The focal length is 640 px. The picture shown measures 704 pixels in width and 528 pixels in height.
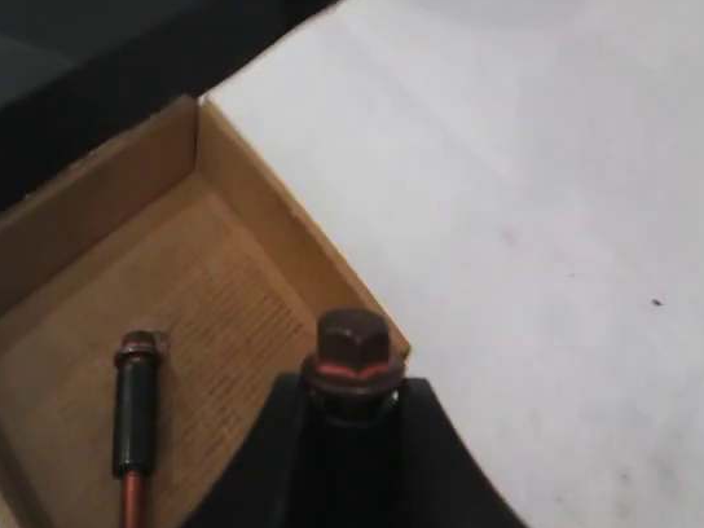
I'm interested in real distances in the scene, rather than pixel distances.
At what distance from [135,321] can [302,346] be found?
0.07 meters

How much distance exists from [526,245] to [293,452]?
0.24 meters

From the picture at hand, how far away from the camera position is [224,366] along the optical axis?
24.8 cm

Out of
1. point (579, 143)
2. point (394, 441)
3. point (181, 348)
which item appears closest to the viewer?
point (394, 441)

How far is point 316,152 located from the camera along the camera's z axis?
0.31 m

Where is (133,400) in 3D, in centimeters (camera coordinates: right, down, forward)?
(-7.6, 4.7, 22.5)

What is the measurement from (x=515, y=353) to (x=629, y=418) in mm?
50

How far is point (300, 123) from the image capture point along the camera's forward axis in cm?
31.7

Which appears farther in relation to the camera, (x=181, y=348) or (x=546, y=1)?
(x=546, y=1)

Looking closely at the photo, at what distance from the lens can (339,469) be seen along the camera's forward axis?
0.10 meters

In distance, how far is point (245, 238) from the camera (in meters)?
0.28

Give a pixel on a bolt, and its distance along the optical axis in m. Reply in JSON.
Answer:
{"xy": [353, 347], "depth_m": 0.097}

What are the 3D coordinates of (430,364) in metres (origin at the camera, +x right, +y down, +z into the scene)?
(0.032, 0.041, 0.262)

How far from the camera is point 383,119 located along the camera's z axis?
1.075ft

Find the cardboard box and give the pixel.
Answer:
(284, 224)

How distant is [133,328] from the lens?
9.82 inches

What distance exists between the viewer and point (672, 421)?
26.6 centimetres

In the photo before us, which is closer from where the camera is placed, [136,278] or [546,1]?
[136,278]

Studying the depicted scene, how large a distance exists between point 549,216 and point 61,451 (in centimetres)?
23.2
